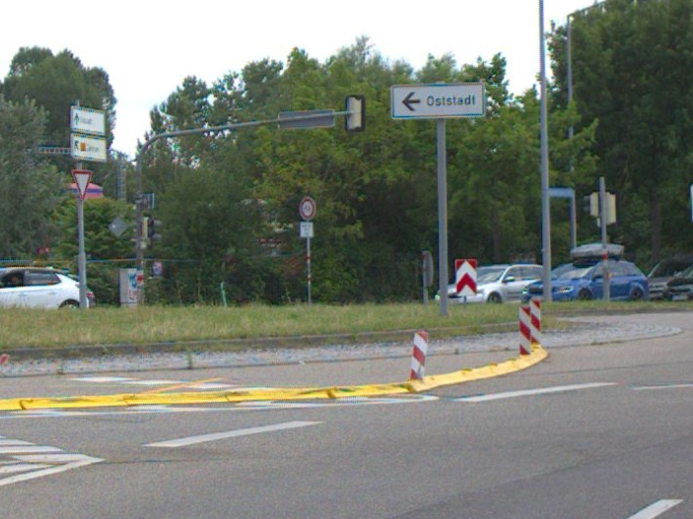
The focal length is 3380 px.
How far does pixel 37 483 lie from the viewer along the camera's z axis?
1991 cm

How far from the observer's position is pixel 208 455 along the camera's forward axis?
22280 mm

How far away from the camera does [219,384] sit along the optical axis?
30.8 meters

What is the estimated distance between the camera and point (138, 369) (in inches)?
1292

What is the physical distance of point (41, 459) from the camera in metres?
21.7

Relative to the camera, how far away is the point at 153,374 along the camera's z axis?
1266 inches

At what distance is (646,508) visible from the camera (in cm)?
1897
